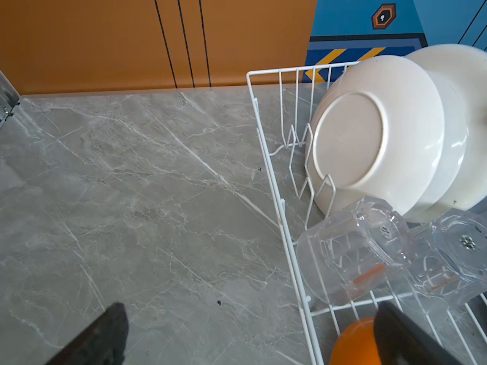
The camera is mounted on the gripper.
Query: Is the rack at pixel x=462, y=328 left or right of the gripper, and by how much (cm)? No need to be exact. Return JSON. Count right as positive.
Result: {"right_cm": 24}
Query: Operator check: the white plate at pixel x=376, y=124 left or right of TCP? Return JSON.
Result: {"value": "right"}
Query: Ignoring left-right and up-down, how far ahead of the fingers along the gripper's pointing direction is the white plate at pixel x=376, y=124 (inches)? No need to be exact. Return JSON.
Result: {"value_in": 8}
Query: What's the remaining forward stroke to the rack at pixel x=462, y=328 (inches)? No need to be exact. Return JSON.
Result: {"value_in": 5}
